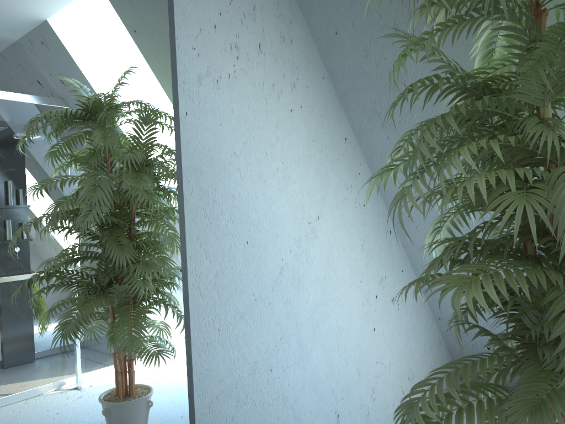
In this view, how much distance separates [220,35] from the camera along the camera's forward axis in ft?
5.92

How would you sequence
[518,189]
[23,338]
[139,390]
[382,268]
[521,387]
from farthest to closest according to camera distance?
[382,268] → [139,390] → [23,338] → [518,189] → [521,387]

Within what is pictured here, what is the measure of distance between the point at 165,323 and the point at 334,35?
1415 millimetres

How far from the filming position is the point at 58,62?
4.48ft

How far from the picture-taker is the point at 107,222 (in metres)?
1.46

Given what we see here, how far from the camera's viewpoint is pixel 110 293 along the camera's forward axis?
1.45m

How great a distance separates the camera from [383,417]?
8.39 ft

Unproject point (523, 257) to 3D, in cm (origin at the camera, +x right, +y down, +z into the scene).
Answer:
(62, 12, 126)

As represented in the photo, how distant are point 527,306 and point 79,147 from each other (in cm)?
127

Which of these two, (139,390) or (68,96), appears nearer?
(68,96)

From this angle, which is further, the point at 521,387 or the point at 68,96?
the point at 68,96

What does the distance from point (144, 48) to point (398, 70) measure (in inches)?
32.0

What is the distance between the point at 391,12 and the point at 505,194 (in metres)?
1.25

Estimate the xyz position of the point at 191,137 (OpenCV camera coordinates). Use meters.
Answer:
(-0.31, -0.26, 1.68)

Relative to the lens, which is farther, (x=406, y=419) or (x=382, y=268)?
(x=382, y=268)

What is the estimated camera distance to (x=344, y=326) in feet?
7.63

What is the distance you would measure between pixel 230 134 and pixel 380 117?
33.0 inches

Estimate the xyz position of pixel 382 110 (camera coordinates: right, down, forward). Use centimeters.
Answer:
(47, -47, 229)

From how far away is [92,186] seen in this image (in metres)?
1.42

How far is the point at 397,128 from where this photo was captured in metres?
2.31

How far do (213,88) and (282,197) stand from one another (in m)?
0.53

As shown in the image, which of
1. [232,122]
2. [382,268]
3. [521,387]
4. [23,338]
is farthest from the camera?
[382,268]

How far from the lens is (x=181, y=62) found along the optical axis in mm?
1665
